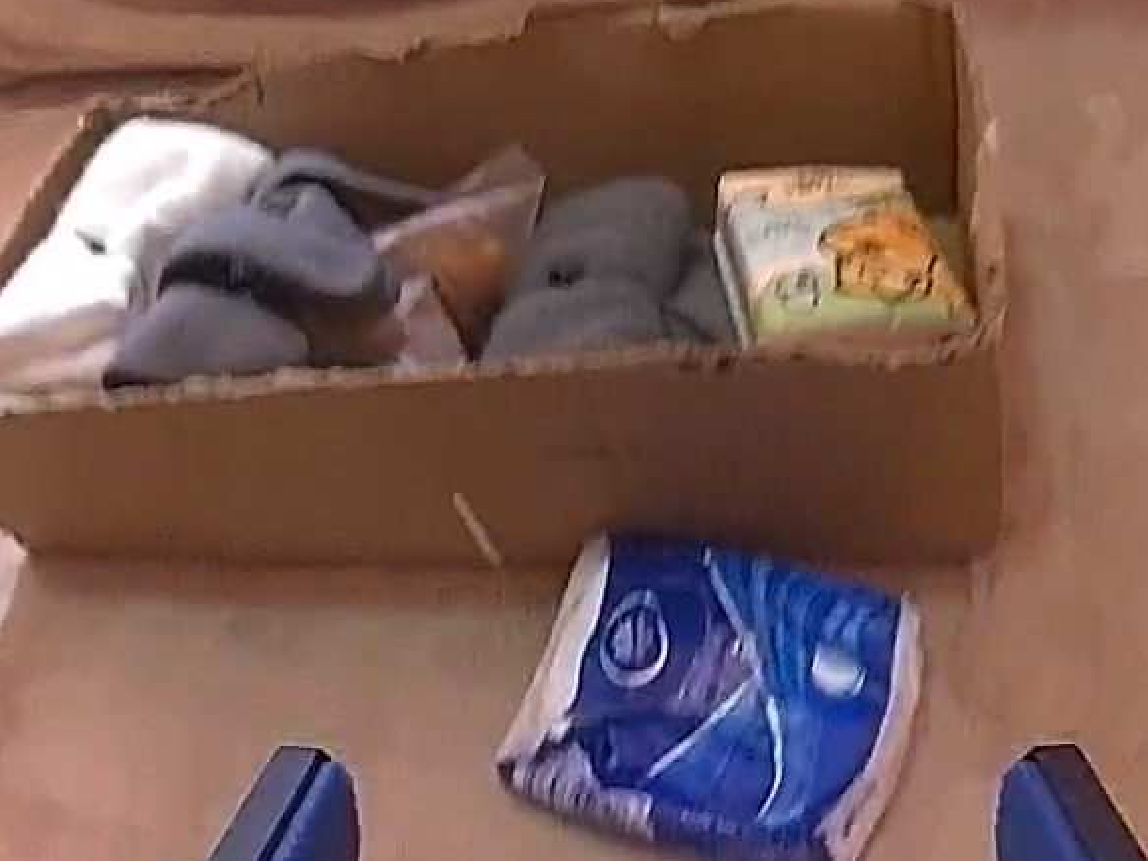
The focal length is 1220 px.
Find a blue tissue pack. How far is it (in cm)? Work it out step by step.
Pixel: (721, 705)
Edges: (546, 649), (901, 761)
Apparent size = √((901 - 546)² + (761 - 649)²) = 372 px
Real size ≈ 7.2 cm
Depth = focal length · real size / apparent size = 1220 · 7.2 / 372 = 23.6 cm
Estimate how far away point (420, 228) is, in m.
0.282
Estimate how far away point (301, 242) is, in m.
0.249
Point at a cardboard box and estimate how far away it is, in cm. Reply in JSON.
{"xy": [854, 456], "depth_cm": 22.5}
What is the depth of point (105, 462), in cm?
25.4
